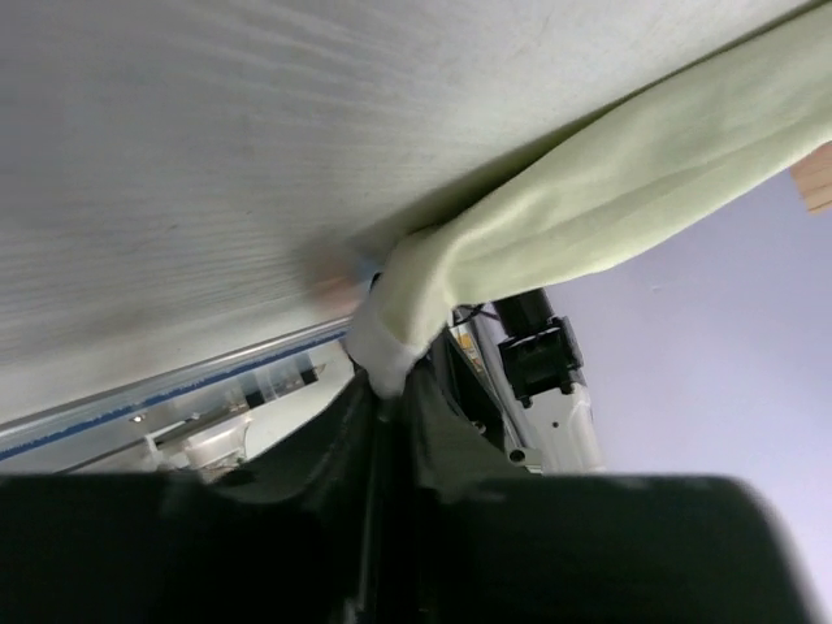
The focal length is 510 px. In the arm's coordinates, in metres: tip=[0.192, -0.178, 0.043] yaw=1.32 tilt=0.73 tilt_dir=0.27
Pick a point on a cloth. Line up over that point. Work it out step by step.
Cloth: at (694, 142)
Going straight down, the gripper lands at: (348, 265)
Gap right in the image ~ 0.084 m
Gap up in the image ~ 0.040 m
Image right, in the arm's axes = (cos(yaw), sin(yaw)) = (cos(1.32), sin(1.32)) = (0.248, 0.969)
Image up, in the arm's axes = (-sin(yaw), cos(yaw)) = (-0.969, 0.248)
Move = gap right * image right + gap up * image up = 0.084 * (0.248, 0.969) + 0.040 * (-0.969, 0.248) = (-0.018, 0.091) m
Goal = tip + move = (0.192, -0.178) + (-0.018, 0.091) = (0.174, -0.087) m
Distance to move = sqrt((-0.018)**2 + 0.091**2) = 0.093 m
Lined up to begin with (within 0.02 m)? 0.093 >= 0.02, so no
